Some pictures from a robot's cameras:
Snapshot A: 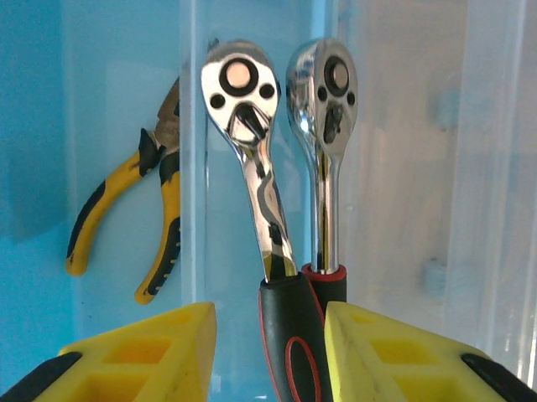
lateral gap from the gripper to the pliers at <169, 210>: 60 mm left
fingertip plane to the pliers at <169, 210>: 101 mm
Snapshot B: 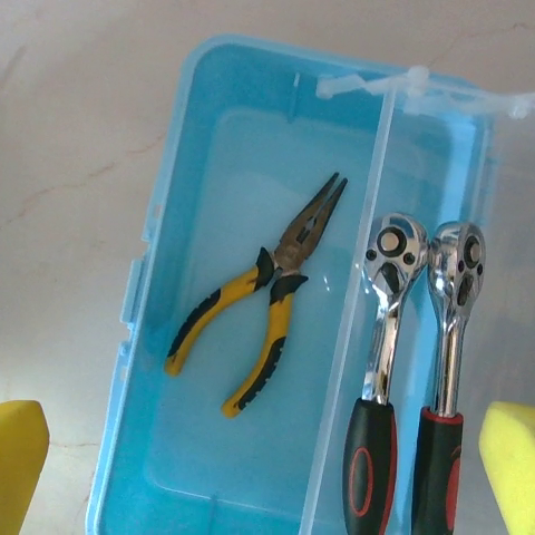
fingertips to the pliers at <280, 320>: 171 mm
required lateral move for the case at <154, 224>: left
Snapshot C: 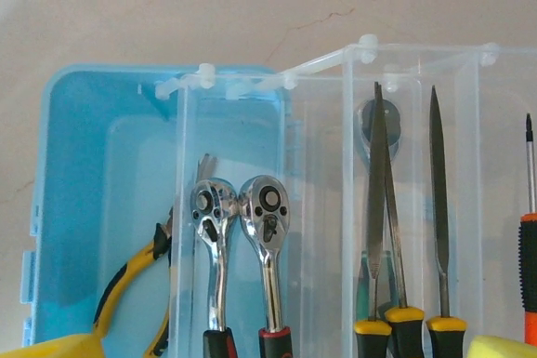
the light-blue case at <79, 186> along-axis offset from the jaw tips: 170 mm
